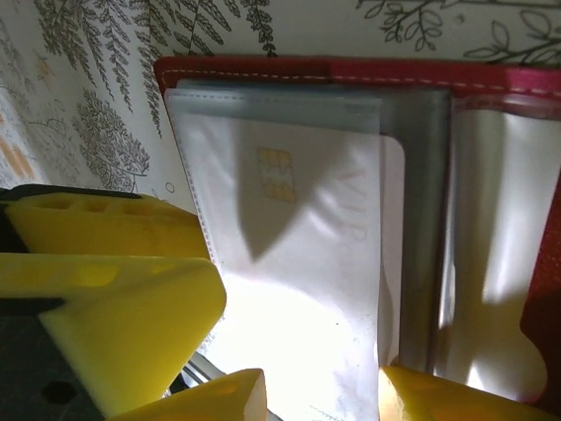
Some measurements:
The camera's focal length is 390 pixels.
Query: Please report the distance between the fingertips and the pale card at column 297, row 259.
Result: 1.2 inches.
